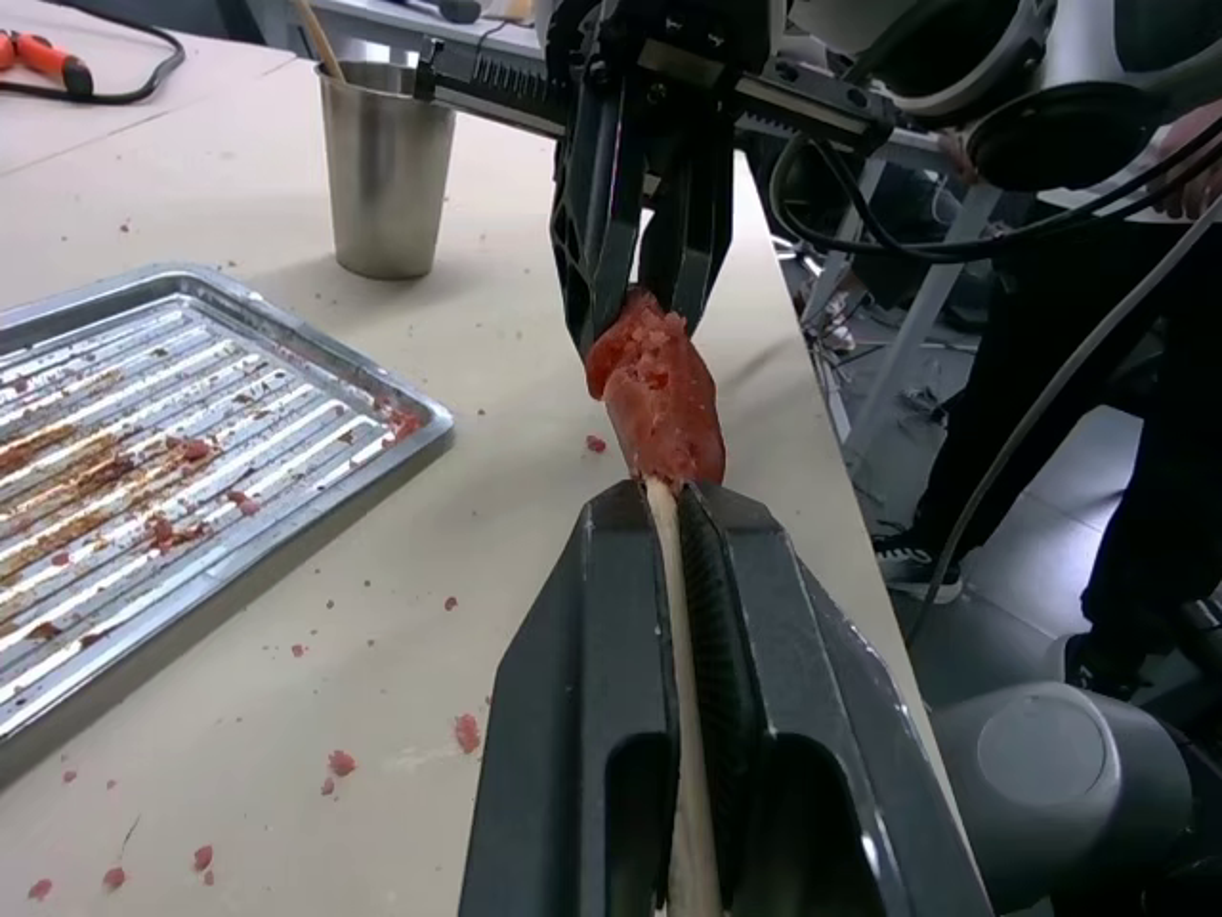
What is the true length of the small metal cup at pixel (384, 170), not its size in pixels? No need to be exact.

10 cm

Planning a pinch grasp on the small metal cup at pixel (384, 170): how wide is it? No need to be exact.

6 cm

